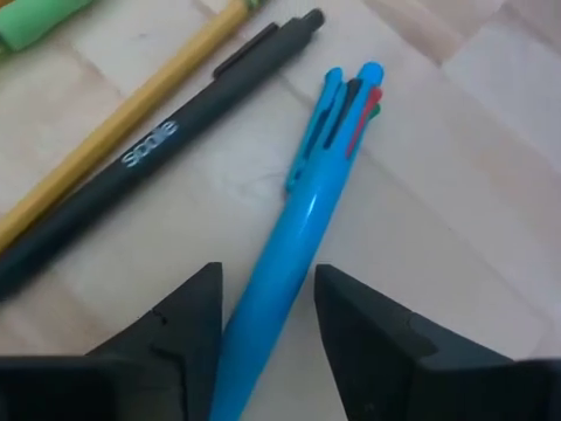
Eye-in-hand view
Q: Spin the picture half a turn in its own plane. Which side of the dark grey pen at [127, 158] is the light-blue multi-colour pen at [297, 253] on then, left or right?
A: Left
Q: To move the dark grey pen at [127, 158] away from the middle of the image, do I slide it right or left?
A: Left
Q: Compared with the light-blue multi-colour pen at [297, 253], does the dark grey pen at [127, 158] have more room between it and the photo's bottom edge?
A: Yes
